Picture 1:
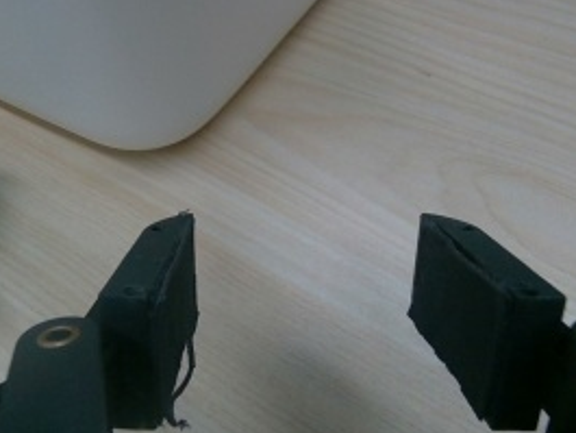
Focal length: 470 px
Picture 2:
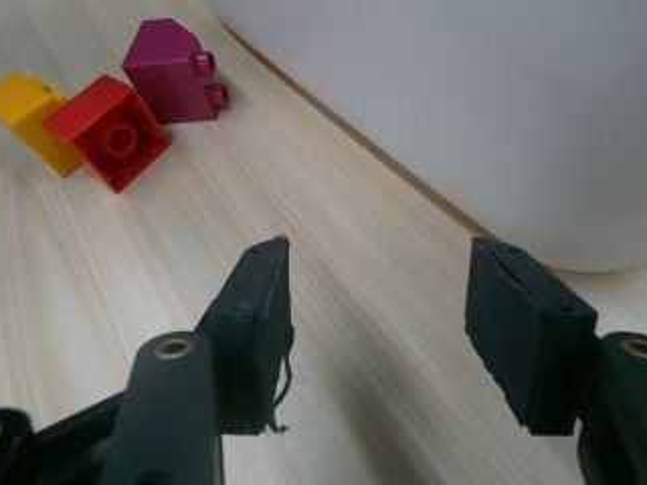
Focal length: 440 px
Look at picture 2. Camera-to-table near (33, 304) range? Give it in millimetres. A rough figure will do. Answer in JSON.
{"result_mm": 162}
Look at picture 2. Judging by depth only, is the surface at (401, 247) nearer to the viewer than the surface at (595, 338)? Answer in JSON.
{"result": false}
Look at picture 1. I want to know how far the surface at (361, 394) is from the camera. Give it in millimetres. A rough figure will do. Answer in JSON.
{"result_mm": 129}
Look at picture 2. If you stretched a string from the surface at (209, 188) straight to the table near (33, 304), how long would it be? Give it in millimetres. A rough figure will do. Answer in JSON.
{"result_mm": 75}
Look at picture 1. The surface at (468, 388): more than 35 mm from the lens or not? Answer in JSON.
{"result": true}
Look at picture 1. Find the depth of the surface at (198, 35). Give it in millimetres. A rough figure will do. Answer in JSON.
{"result_mm": 139}
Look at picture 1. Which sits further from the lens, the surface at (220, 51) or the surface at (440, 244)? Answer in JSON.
{"result": "surface at (220, 51)"}
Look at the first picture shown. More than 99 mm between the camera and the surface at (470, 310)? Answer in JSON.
{"result": false}
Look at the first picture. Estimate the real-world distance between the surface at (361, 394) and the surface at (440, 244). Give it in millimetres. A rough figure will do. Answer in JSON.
{"result_mm": 60}
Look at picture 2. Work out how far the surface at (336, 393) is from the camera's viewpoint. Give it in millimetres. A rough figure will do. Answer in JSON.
{"result_mm": 128}
